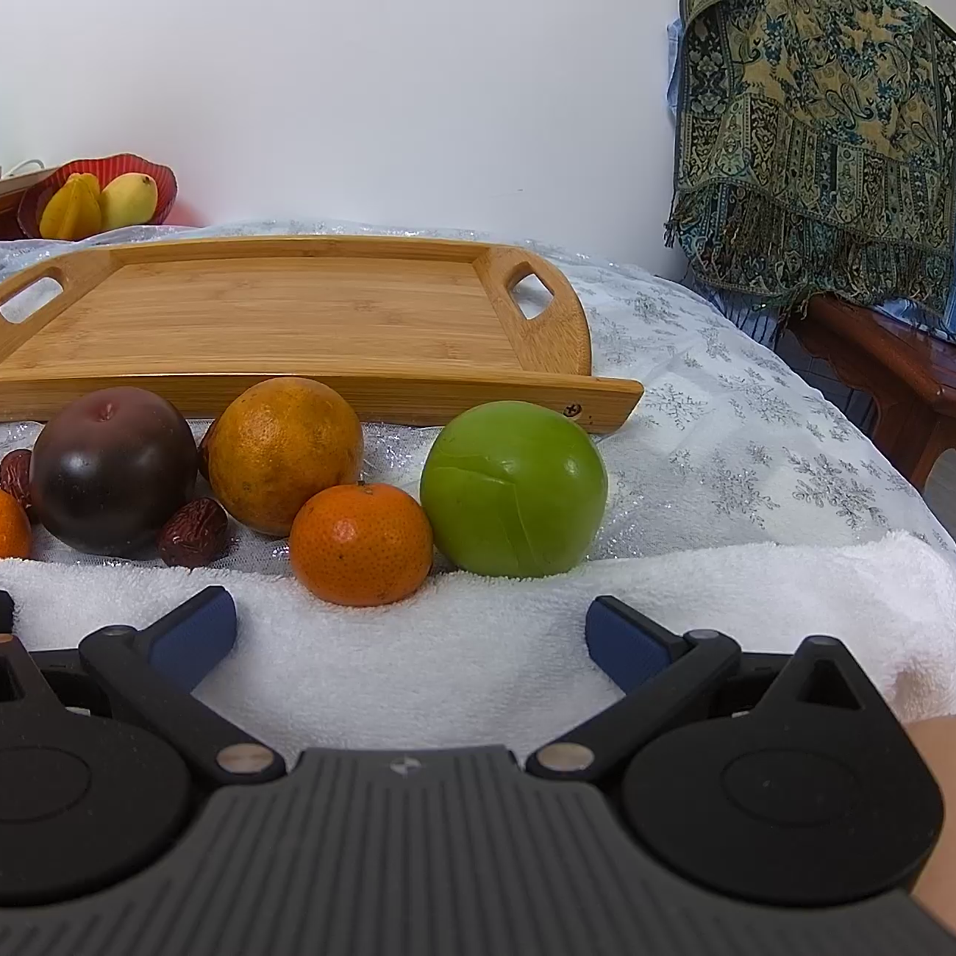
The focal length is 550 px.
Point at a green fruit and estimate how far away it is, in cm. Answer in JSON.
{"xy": [514, 489], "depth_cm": 14.7}
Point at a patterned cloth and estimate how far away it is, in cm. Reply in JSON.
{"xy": [812, 147], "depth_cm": 51.5}
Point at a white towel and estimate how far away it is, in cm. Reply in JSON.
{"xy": [415, 662], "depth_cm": 13.6}
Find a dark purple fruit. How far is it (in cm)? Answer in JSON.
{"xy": [113, 471], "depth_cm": 15.7}
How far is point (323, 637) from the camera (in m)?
0.142
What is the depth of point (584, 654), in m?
0.138
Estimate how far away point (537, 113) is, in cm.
63.2
